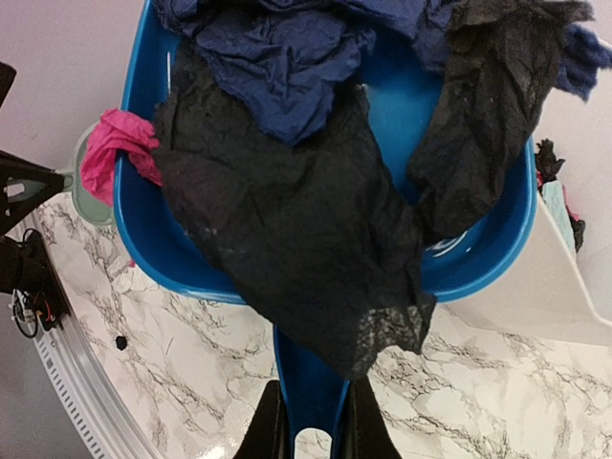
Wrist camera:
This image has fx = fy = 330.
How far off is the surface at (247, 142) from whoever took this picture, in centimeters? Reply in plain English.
The surface at (247, 142) has a depth from the camera of 7.3cm.
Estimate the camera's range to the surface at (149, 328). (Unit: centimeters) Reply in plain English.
Along the camera's viewing axis, the surface at (149, 328) is 42.0cm out.
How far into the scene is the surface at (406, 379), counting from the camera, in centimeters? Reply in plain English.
Looking through the camera, the surface at (406, 379) is about 35.6cm away.
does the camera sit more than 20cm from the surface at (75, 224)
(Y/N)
Y
